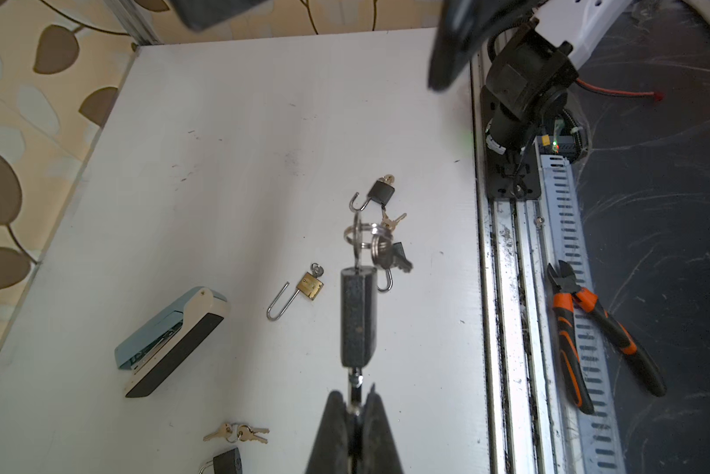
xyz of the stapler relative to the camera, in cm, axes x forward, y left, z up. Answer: (38.8, 26.0, -12.6)
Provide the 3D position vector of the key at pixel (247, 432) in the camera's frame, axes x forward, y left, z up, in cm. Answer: (36.0, 13.4, -21.6)
